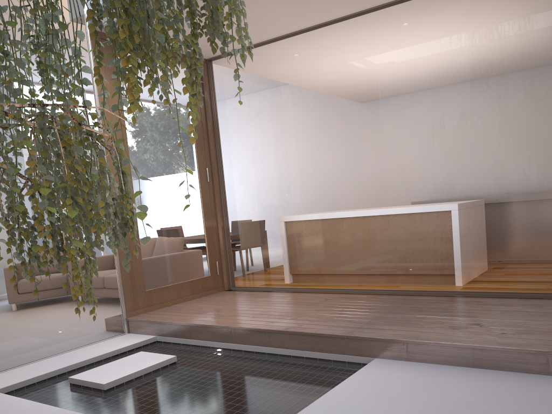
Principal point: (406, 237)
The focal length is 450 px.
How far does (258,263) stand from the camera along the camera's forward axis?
4756mm

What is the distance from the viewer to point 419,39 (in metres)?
3.67

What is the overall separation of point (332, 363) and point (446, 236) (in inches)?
55.5

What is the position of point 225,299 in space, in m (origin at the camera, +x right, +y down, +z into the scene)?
(-1.73, 0.61, 4.43)

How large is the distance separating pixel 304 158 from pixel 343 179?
49 cm

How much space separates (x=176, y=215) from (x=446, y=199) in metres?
2.68

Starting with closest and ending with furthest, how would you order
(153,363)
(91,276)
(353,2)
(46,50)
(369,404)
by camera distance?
1. (46,50)
2. (91,276)
3. (369,404)
4. (153,363)
5. (353,2)

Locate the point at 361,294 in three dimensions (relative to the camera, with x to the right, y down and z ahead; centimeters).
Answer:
(-38, 53, 423)

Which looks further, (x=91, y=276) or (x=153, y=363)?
(x=153, y=363)

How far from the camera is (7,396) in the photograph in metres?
2.74

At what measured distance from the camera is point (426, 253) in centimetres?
386

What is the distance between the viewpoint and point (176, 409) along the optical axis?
96.8 inches

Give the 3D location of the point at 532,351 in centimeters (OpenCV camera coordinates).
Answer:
(69, 60, 238)

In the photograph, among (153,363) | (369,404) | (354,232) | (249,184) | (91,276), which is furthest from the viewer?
(249,184)

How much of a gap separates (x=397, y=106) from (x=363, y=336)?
1.99 metres

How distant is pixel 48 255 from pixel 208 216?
1503 mm

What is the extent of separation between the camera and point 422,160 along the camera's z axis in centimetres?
378

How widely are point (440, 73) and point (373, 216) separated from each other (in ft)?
4.34

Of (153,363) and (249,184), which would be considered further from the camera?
(249,184)

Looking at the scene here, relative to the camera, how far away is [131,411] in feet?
8.19

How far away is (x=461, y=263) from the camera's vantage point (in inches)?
147

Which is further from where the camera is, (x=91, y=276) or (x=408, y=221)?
(x=408, y=221)

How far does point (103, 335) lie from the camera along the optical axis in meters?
3.83
